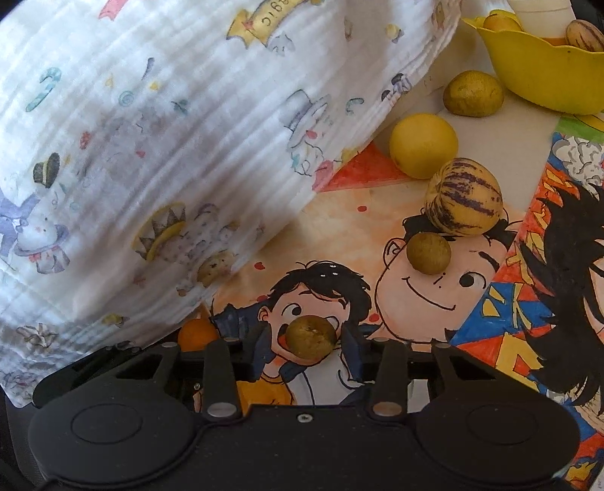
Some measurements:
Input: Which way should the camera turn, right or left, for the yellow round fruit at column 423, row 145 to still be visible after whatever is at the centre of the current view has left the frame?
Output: Right
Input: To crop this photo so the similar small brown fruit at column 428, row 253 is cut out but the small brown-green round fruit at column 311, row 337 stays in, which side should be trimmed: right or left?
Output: Right
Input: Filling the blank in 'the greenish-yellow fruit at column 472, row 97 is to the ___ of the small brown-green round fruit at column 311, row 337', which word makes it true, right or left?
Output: Right
